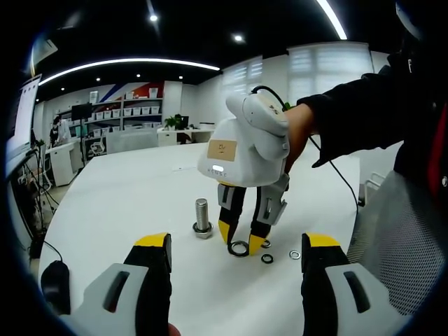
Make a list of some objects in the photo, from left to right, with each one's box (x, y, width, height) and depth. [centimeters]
- white storage bin: [112, 109, 8, 9], 325.7 cm
- white storage bin: [141, 107, 9, 8], 391.4 cm
- white storage bin: [148, 88, 10, 10], 392.9 cm
- white storage bin: [151, 106, 9, 8], 412.6 cm
- silver metal bolt: [193, 198, 20, 41], 22.8 cm
- silver metal washer: [289, 250, 12, 10], 19.5 cm

